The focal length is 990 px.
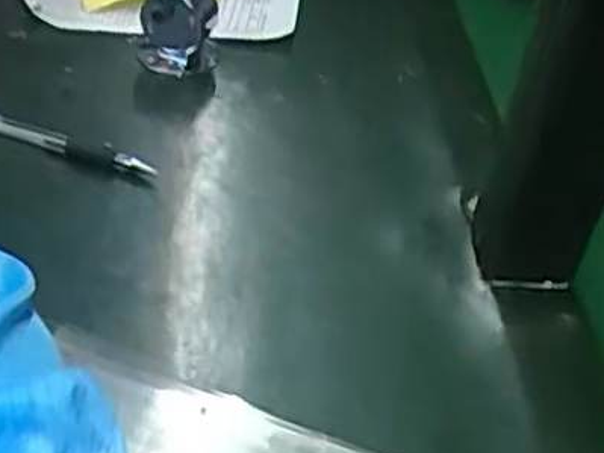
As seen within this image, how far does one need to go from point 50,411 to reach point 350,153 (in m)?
0.338

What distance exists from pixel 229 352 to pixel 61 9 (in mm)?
364

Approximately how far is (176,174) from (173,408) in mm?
172

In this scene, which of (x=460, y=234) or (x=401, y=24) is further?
(x=401, y=24)

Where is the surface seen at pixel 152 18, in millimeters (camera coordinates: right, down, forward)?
(-98, -136, 646)

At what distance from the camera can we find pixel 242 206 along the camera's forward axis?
53.8 centimetres

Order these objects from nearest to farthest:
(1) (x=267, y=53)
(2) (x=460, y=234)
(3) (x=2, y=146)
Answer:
1. (2) (x=460, y=234)
2. (3) (x=2, y=146)
3. (1) (x=267, y=53)

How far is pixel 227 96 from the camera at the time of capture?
63.6 cm

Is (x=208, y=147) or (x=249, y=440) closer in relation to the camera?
(x=249, y=440)

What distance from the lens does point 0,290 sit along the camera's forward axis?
13.53 inches

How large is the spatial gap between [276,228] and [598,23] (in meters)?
0.538

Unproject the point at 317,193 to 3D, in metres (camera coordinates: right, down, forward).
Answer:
(0.008, -0.018, 0.553)

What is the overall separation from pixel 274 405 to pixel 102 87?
11.46 inches

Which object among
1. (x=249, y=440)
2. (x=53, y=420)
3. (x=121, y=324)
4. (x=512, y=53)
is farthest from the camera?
(x=512, y=53)

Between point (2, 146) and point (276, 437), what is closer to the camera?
point (276, 437)

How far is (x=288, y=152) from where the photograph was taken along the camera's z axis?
58.7cm

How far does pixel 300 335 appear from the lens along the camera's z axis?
1.515 feet

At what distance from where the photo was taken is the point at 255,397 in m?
0.425

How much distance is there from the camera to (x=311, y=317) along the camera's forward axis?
1.555 ft

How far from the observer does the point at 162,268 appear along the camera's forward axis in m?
0.486

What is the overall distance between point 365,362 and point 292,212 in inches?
4.52

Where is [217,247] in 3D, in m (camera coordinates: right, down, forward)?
(-0.044, 0.011, 0.507)

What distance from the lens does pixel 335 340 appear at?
0.460 metres
